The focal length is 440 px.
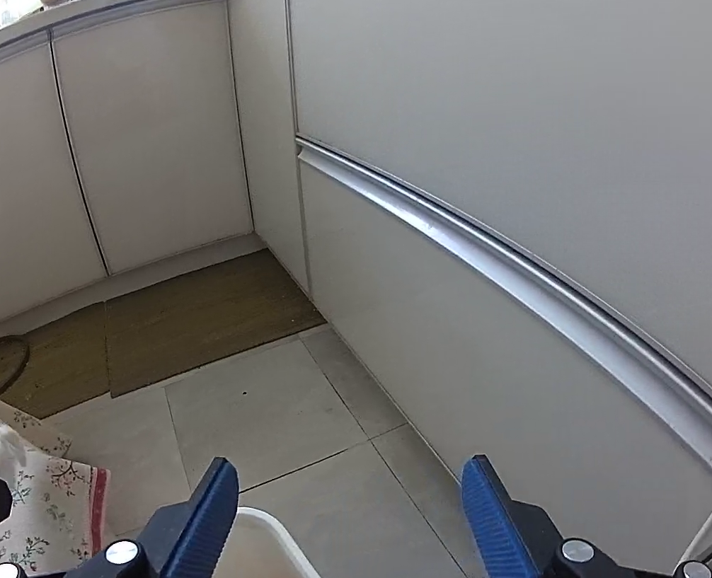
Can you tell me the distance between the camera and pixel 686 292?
0.195 metres

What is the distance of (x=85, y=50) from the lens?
0.708 m

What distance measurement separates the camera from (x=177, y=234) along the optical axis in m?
1.036

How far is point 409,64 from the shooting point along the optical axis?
0.369 metres

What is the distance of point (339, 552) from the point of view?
50.3 centimetres

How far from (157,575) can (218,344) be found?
85.1 cm

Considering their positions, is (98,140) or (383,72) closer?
(383,72)

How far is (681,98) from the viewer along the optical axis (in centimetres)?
16.5

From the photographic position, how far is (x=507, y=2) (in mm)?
246

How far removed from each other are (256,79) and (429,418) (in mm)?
695

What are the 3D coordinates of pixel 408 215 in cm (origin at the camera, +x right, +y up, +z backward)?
(5.4, 7.7, -44.7)

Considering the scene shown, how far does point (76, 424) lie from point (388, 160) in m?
0.733

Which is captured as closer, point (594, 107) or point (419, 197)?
point (594, 107)

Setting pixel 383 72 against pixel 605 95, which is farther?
pixel 383 72

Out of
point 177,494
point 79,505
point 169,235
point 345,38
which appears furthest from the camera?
point 169,235

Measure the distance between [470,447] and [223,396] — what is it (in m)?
0.479

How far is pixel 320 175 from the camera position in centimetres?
63.4

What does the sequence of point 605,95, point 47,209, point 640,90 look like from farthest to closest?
point 47,209, point 605,95, point 640,90

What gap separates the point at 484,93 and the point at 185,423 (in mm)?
679

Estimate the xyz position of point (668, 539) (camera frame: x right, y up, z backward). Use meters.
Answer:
(0.228, -0.167, -0.213)

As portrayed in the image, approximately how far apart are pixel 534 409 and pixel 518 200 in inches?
6.86

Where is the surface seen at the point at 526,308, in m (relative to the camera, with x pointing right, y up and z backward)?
(0.131, -0.012, -0.319)

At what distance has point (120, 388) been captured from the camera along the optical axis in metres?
0.772
